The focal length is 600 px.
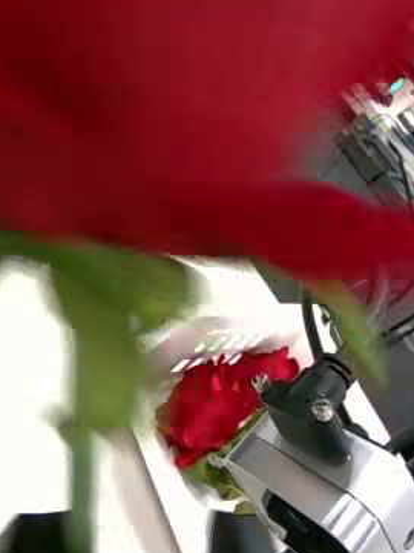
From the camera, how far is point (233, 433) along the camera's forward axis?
55.3 cm

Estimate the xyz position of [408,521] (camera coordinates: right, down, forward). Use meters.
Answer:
(0.046, 0.056, 0.149)

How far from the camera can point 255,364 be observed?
1.961 feet

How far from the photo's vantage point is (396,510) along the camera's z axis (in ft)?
0.475

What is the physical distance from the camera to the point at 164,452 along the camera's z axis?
553mm

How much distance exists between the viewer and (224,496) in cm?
60.8

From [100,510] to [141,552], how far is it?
0.165 ft

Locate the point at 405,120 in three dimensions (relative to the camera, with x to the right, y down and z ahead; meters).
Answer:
(1.036, -0.822, 3.218)

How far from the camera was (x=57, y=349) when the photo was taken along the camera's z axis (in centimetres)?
58.5

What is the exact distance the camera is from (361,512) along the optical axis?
5.59 inches

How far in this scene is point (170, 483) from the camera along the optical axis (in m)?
0.544

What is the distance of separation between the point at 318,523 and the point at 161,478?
0.425 metres

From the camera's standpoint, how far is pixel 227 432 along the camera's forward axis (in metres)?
0.548

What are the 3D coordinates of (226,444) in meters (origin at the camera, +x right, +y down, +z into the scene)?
(0.016, 0.149, 0.555)
